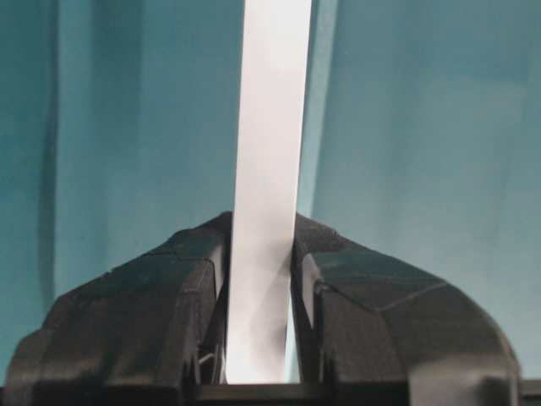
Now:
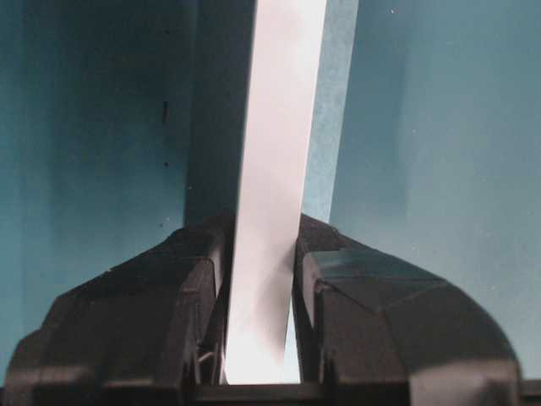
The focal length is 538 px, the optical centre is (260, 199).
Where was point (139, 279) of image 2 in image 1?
on the gripper
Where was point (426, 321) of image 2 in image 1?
on the gripper
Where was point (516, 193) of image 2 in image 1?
[399, 136]
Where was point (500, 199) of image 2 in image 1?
[392, 139]
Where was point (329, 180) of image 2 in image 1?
[318, 130]
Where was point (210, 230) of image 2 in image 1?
on the gripper
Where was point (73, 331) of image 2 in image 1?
on the gripper
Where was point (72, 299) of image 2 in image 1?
on the gripper
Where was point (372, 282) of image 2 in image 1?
on the gripper
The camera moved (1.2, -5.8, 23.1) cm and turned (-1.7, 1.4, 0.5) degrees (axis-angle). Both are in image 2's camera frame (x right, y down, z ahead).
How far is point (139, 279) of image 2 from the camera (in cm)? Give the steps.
Match in image 1: it moves with the camera, so can't triangulate
Depth by eye ≈ 10.3 cm
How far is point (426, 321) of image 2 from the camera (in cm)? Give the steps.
Match in image 1: it moves with the camera, so can't triangulate
Depth by eye ≈ 9.1 cm
